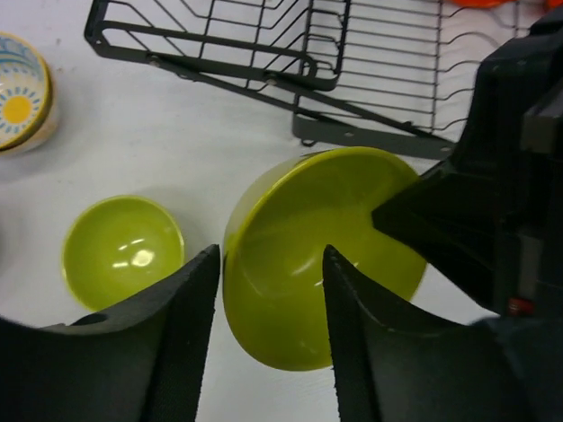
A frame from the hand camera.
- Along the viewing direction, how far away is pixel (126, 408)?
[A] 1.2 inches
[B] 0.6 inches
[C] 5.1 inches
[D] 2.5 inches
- [D] 2.5 inches
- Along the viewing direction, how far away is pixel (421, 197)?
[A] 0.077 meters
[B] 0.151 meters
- [B] 0.151 meters
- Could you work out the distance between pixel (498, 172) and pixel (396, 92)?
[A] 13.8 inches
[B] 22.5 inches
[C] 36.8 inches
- [A] 13.8 inches
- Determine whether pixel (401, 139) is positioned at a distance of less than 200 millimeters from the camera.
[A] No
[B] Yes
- [A] No
